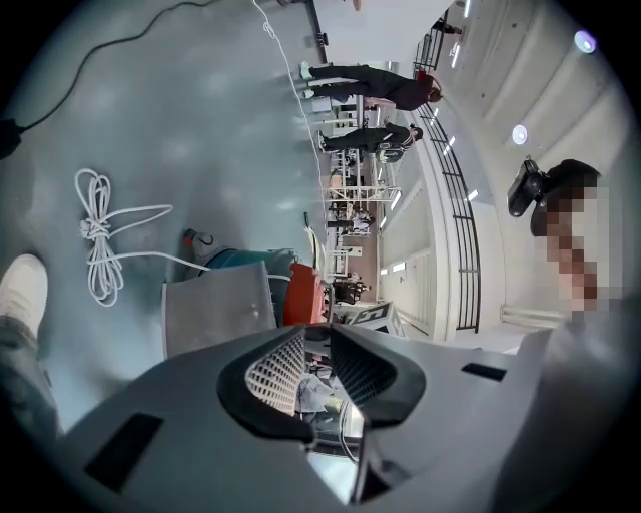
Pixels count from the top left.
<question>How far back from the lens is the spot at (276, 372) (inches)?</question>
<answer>Depth: 2.9 inches.</answer>
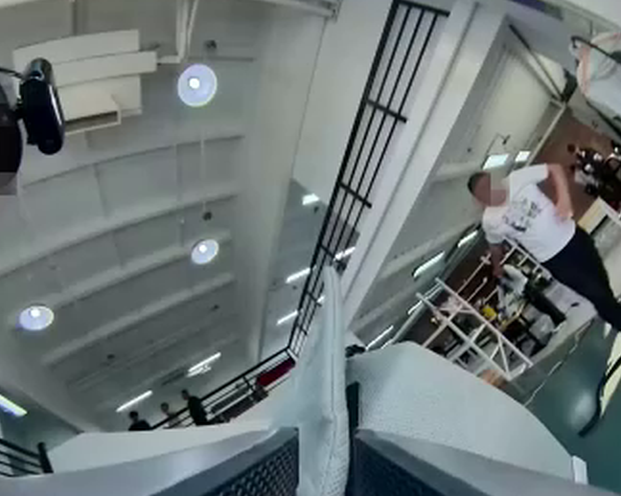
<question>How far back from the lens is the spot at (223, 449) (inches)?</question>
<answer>Depth: 3.0 inches.</answer>
